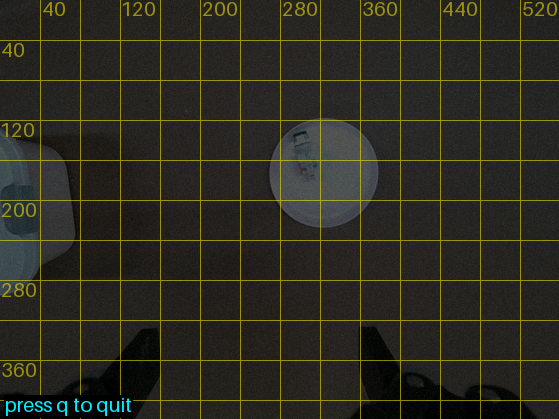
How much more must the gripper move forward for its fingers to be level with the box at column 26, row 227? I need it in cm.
28.8 centimeters
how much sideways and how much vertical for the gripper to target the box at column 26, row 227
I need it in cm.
Left 32.6 centimeters / up 0.5 centimeters
